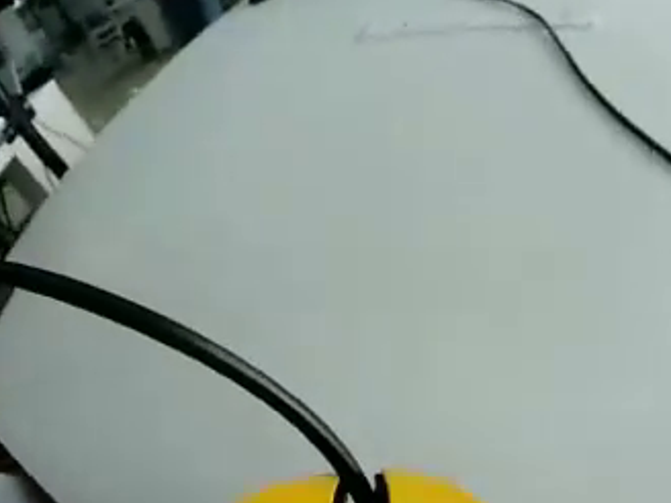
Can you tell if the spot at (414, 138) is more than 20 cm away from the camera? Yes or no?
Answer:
Yes
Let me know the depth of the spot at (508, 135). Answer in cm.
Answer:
30.3 cm
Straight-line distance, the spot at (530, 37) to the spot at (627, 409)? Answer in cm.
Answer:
39.2 cm
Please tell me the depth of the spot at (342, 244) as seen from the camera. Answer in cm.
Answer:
29.1 cm
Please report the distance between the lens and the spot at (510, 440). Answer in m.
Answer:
0.174 m
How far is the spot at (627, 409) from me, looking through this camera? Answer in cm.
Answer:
15.9 cm
